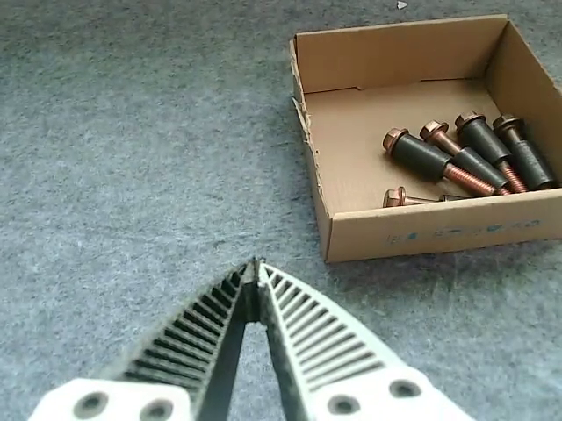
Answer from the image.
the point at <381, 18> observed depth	36.2 centimeters.
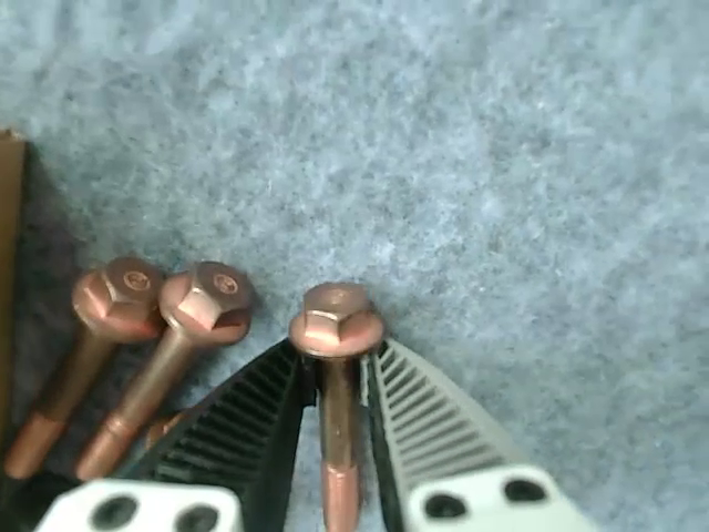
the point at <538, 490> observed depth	7.7 centimeters.
